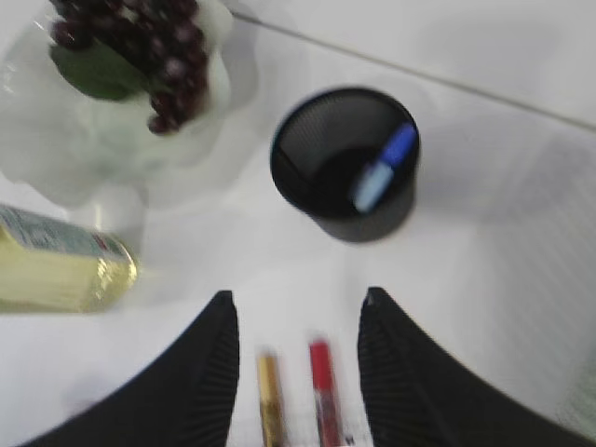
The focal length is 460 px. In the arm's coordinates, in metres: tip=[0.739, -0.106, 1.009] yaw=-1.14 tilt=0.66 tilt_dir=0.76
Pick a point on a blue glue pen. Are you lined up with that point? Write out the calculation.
Blue glue pen: pixel (382, 168)
Where the gripper would land, going straight down: (363, 296)
Error right in the image ~ 0.020 m
Error up in the image ~ 0.070 m
Image right, in the arm's axes = (cos(yaw), sin(yaw)) = (cos(-1.14), sin(-1.14)) = (0.418, -0.909)
Image up, in the arm's axes = (-sin(yaw), cos(yaw)) = (0.909, 0.418)
Move = error right * image right + error up * image up = 0.020 * (0.418, -0.909) + 0.070 * (0.909, 0.418) = (0.072, 0.011) m
New position = tip + move = (0.739, -0.106) + (0.072, 0.011) = (0.811, -0.095) m
Length of the move = sqrt(0.072**2 + 0.011**2) = 0.073 m
Lined up (within 0.02 m)? 0.073 >= 0.02, so no
